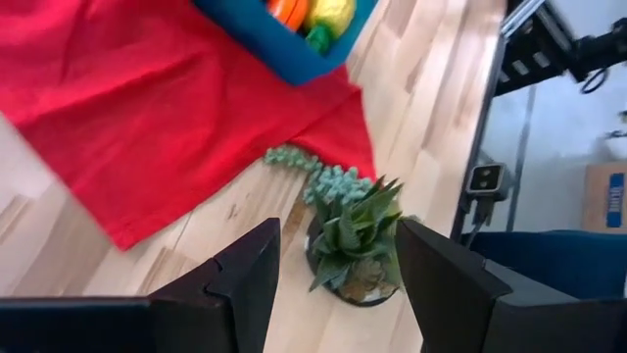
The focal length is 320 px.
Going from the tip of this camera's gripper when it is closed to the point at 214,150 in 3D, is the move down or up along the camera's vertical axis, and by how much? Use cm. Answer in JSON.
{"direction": "up", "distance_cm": 4.5}

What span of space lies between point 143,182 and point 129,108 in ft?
0.196

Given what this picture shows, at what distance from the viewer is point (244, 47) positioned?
303mm

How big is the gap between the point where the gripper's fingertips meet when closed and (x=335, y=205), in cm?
13.8

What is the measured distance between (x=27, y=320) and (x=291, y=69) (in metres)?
0.293

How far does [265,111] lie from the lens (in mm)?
309

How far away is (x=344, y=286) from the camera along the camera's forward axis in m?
0.243

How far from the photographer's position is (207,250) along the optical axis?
27.0 centimetres

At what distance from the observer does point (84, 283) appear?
8.82 inches

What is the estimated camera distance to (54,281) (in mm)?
216

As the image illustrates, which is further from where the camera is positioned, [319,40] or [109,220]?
[319,40]

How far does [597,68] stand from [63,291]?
38.57 inches

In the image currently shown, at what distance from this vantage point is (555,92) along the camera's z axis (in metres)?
2.814

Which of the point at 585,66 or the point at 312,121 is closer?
the point at 312,121

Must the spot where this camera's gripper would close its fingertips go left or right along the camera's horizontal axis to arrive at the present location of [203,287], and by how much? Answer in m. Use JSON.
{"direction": "left", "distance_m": 0.032}

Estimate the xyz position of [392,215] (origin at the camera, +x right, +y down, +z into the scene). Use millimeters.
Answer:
(62, 29, 255)

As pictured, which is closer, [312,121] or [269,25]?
[269,25]

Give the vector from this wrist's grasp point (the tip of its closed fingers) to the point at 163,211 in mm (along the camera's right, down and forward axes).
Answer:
(-132, 6, 144)

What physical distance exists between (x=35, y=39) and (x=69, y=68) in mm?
25

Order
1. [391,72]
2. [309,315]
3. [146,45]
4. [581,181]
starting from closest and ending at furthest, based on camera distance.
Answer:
[146,45], [309,315], [391,72], [581,181]

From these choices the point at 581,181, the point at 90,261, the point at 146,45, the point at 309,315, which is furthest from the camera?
the point at 581,181

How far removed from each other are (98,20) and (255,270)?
0.272 meters

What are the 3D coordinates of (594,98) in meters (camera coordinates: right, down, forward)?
(2.880, -0.835, 3.245)

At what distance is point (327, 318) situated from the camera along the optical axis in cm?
32.1

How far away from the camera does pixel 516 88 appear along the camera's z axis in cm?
78.7

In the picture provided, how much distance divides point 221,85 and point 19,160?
0.514ft

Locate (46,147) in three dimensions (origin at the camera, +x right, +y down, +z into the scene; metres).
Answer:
(-0.189, -0.022, 0.220)
